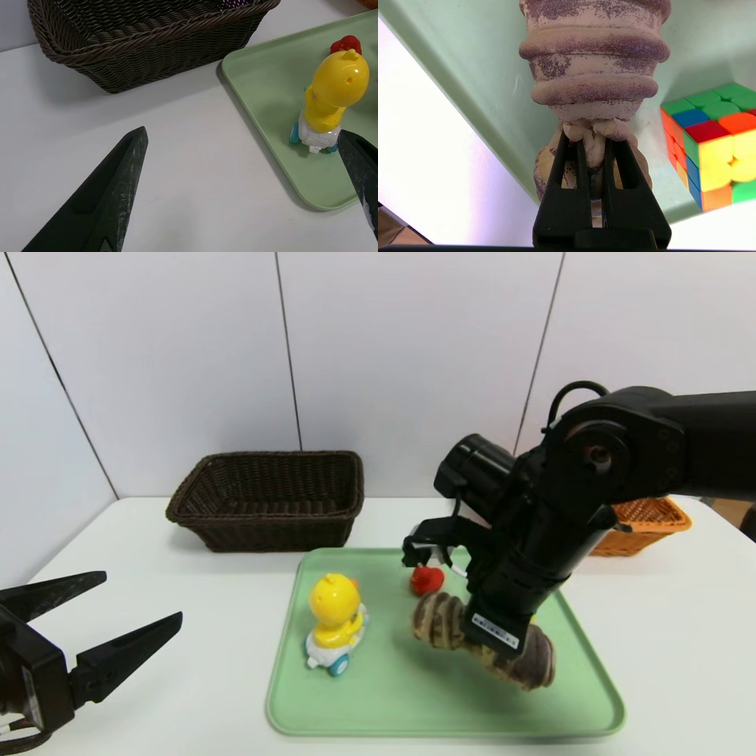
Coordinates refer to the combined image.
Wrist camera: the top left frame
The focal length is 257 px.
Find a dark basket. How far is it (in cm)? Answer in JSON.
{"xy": [142, 36], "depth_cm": 27.9}
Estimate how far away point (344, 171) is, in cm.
30.1
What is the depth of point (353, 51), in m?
0.23
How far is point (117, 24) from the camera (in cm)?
41.8
